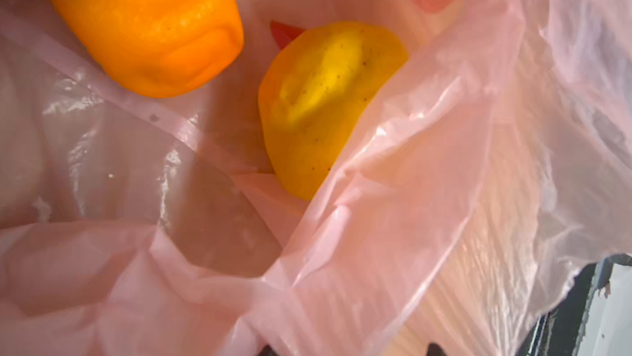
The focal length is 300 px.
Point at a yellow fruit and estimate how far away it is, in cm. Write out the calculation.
Position in the image: (322, 108)
Opposite edges: (271, 65), (356, 123)
Size in pixels = sqrt((356 - 271)^2 + (123 - 65)^2) = 103 px
Real size: about 3.9 cm
Distance from the camera = focal length * real size / size in pixels = 300 * 3.9 / 103 = 11.4 cm
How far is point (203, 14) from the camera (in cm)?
9.7
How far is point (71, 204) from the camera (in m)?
0.13
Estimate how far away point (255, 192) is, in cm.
15.4
